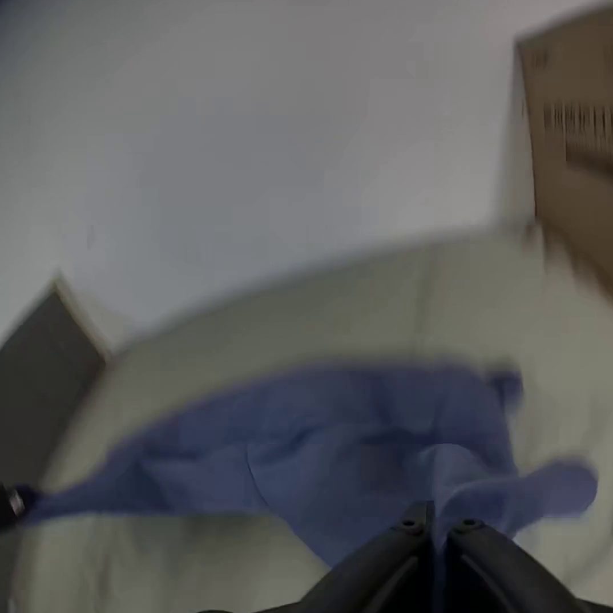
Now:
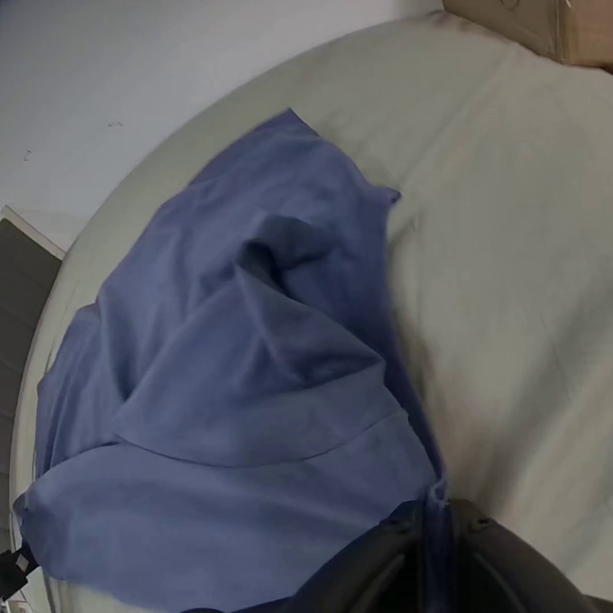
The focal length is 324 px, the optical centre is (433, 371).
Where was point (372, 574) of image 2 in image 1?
on the gripper
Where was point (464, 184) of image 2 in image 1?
out of view
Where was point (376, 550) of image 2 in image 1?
on the gripper
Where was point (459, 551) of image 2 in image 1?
on the gripper
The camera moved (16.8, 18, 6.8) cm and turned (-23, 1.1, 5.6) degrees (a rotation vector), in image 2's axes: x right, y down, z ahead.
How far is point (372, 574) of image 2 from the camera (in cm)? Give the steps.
In image 1: it moves with the camera, so can't triangulate
Depth by eye ≈ 6.6 cm
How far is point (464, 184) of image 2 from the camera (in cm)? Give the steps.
In image 1: out of view, so can't triangulate
Depth by eye ≈ 18.1 cm
